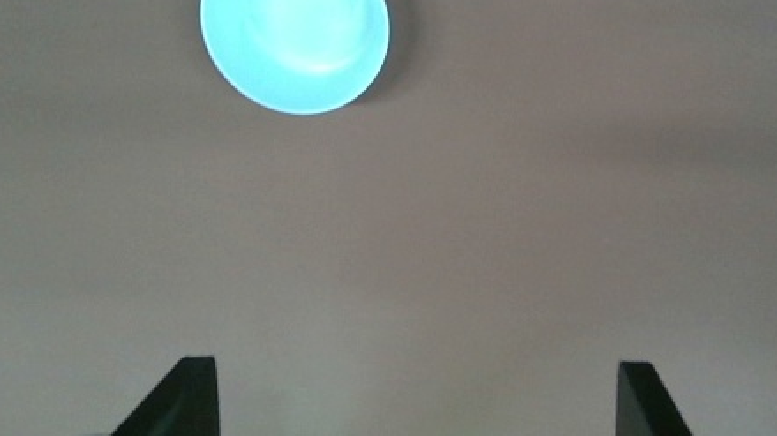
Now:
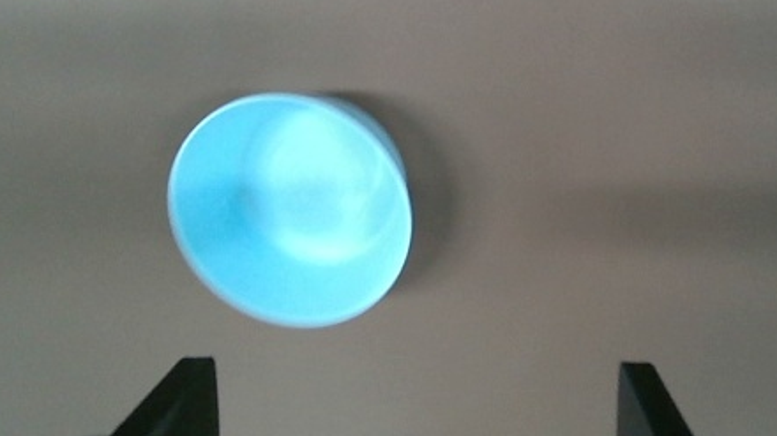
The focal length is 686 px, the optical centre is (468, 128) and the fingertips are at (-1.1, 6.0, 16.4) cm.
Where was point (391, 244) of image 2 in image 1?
[364, 63]
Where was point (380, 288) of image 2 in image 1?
[353, 93]
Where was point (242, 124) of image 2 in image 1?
out of view
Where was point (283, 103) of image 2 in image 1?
out of view
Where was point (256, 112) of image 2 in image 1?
out of view
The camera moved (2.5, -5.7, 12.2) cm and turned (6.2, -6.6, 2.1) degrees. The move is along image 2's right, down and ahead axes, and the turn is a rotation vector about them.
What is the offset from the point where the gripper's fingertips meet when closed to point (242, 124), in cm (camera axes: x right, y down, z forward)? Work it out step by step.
In image 1: out of view, so can't triangulate
Estimated depth: about 34.4 cm
Right of the camera = (x - centre x) * depth / focal length = (242 - 468) * 34.4 / 686 = -11.3 cm
Down from the camera = (y - centre y) * depth / focal length = (124 - 128) * 34.4 / 686 = -0.2 cm
From the fingertips = (right, down, depth) - fingertips = (-11.3, -0.2, 34.4) - (-1.1, 6.0, 16.4) = (-10.2, -6.2, 18.0) cm
Between the fingers? no
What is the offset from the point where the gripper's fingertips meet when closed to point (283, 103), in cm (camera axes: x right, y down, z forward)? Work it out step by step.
In image 1: out of view, so can't triangulate
Estimated depth: about 32.0 cm
Right of the camera = (x - centre x) * depth / focal length = (283 - 468) * 32.0 / 686 = -8.6 cm
Down from the camera = (y - centre y) * depth / focal length = (103 - 128) * 32.0 / 686 = -1.2 cm
From the fingertips = (right, down, depth) - fingertips = (-8.6, -1.2, 32.0) - (-1.1, 6.0, 16.4) = (-7.5, -7.2, 15.6) cm
Between the fingers? no
